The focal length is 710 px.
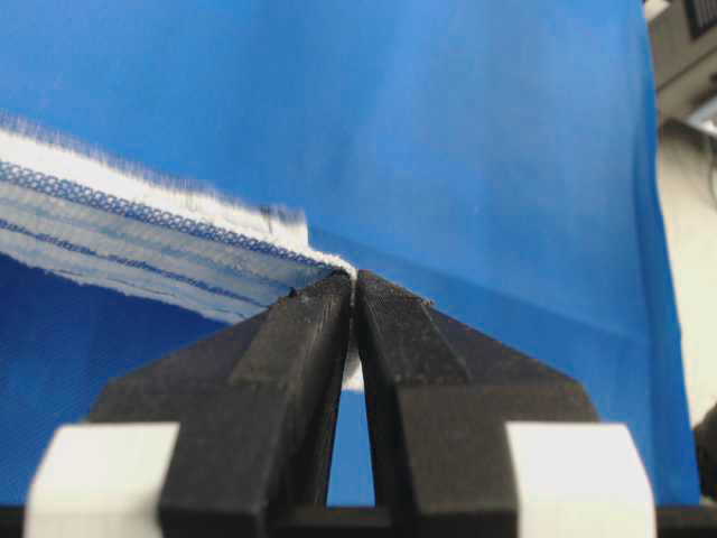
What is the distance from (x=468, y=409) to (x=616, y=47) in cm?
43.0

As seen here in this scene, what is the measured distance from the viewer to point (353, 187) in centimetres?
31.0

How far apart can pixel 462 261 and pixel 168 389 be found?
0.820ft

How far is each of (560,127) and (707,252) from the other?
1.38 metres

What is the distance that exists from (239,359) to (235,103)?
0.715ft

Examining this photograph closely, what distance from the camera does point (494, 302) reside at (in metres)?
0.32

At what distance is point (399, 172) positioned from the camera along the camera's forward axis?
0.33 meters

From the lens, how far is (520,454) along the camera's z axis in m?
0.07

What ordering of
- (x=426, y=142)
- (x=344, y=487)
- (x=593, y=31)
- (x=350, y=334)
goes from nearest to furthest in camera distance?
(x=350, y=334), (x=344, y=487), (x=426, y=142), (x=593, y=31)

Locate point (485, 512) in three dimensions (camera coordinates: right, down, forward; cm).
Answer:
(1.3, 2.4, 6.8)

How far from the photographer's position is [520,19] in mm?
414

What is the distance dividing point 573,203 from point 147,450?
33.8 centimetres

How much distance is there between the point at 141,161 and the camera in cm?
26.8

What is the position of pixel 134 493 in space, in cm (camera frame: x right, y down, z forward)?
(-2.0, 2.2, 6.7)

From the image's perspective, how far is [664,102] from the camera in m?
1.53

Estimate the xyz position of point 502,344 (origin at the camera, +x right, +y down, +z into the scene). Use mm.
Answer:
(23, 12, 106)

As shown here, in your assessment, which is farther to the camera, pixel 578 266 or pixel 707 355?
pixel 707 355

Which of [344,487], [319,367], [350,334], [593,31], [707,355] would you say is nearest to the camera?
[319,367]

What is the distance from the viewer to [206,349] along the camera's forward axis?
104 mm

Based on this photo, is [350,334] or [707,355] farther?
[707,355]

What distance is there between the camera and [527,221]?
354mm

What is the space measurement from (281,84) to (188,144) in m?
0.06
